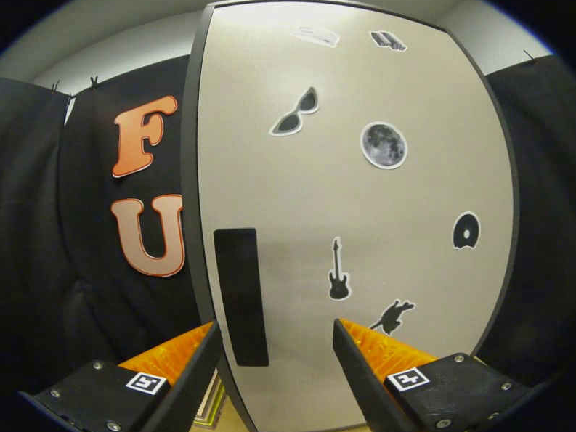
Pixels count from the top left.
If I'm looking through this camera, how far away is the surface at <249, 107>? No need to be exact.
approximately 183mm
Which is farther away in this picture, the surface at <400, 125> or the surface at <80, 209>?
the surface at <80, 209>
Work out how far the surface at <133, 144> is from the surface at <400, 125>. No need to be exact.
approximately 797mm
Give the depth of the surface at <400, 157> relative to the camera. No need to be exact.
approximately 186mm
